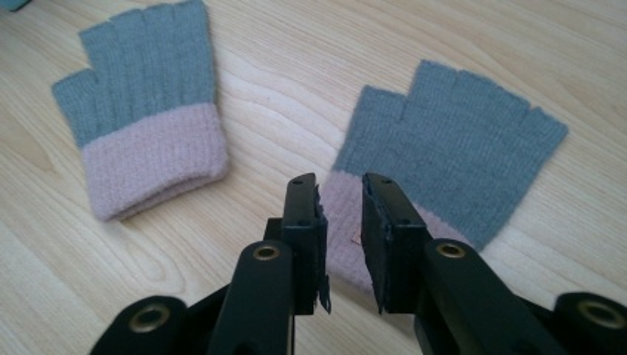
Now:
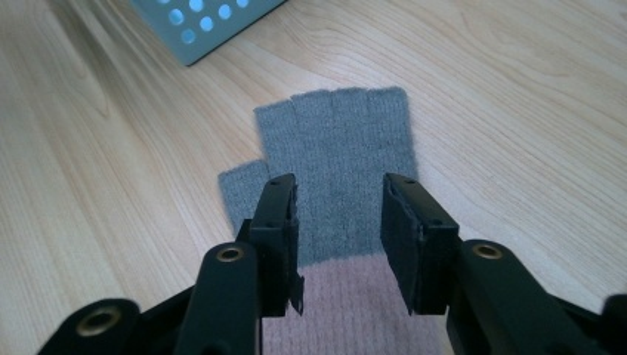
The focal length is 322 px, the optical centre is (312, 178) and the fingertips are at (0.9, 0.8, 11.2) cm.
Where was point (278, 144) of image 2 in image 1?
[101, 54]
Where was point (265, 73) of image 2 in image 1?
[89, 7]
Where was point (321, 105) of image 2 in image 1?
[135, 21]
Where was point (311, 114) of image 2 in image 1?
[127, 28]
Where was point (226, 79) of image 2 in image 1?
[53, 17]
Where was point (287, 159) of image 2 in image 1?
[109, 62]
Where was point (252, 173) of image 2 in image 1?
[80, 79]
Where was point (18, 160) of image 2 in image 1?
out of view
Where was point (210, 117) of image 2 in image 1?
[42, 49]
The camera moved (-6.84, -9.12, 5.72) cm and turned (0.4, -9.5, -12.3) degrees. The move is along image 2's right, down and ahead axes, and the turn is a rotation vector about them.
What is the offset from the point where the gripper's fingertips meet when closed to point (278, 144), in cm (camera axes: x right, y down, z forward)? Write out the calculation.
In image 1: (101, 54)
Lens distortion: small
Without the rotation = (101, 54) rotated by (-0.4, 9.5, 12.3) degrees = (198, 33)
Shift in y = 33 - 144 = -111 px
Pixels from centre = 33 - 178 = -145 px
Depth = (focal length · move down - pixels from centre · move ahead) / shift = (322 · (-9.12) - (-145) · 5.72) / (-111) = (-2936.64 - (-829.4)) / (-111) = -2107.24 / (-111) = 19.0 cm
Right of the camera = (x - centre x) · depth / focal length = (278 - 312) · 19.0 / 322 = -2.0 cm
Down from the camera = (y - centre y) · depth / focal length = (144 - 178) · 19.0 / 322 = -2.0 cm
Offset = (right, down, depth) - fingertips = (-2.0, -2.0, 19.0) - (0.9, 0.8, 11.2) = (-2.9, -2.8, 7.8) cm
Between the fingers? no
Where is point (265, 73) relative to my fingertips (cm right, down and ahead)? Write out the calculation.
In image 1: (89, 7)
Lens distortion: small
Without the rotation = (89, 7) rotated by (-0.4, 9.5, 12.3) degrees = (197, -11)
Shift in y = -11 - 73 = -84 px
Pixels from centre = -11 - 178 = -189 px
Depth = (focal length · move down - pixels from centre · move ahead) / shift = (322 · (-9.12) - (-189) · 5.72) / (-84) = (-2936.64 - (-1081.08)) / (-84) = -1855.56 / (-84) = 22.1 cm
Right of the camera = (x - centre x) · depth / focal length = (265 - 312) · 22.1 / 322 = -3.2 cm
Down from the camera = (y - centre y) · depth / focal length = (73 - 178) · 22.1 / 322 = -7.2 cm
Offset = (right, down, depth) - fingertips = (-3.2, -7.2, 22.1) - (0.9, 0.8, 11.2) = (-4.1, -8.0, 10.9) cm
Between the fingers? no
